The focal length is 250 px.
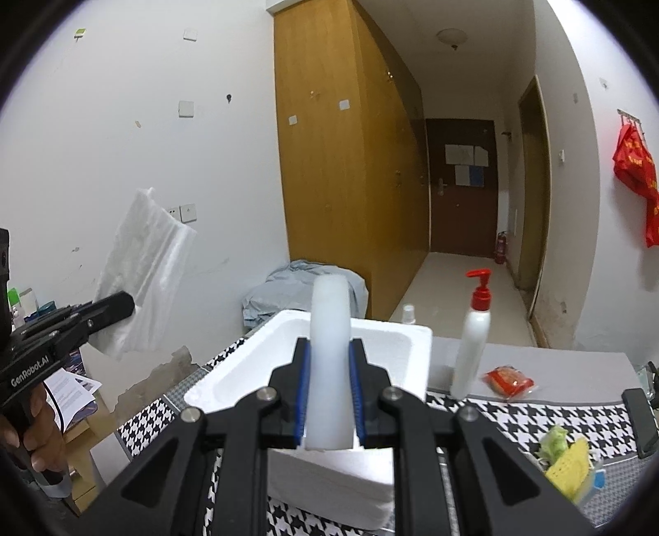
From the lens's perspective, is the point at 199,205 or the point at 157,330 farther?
the point at 199,205

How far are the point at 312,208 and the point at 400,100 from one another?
58.08 inches

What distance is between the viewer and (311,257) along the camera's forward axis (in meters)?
1.656

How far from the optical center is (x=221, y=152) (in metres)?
1.108

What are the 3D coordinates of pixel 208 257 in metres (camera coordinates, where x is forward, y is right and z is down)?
(1.157, -0.611, -0.115)

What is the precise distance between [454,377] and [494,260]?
3554 millimetres

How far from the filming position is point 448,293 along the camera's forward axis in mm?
2330

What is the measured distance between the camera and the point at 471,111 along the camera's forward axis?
8.466 ft

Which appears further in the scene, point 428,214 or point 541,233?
point 428,214

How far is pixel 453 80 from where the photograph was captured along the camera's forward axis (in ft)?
7.683

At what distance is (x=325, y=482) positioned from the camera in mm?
122

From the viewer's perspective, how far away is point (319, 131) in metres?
1.299

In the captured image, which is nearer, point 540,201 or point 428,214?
point 540,201

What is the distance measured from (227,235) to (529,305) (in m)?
2.532

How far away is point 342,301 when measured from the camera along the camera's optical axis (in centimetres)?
14.7

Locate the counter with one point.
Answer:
(577, 371)

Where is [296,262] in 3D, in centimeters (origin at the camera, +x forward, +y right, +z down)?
(169.6, -22.7, -12.5)

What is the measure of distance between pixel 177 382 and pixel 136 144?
3.585 ft
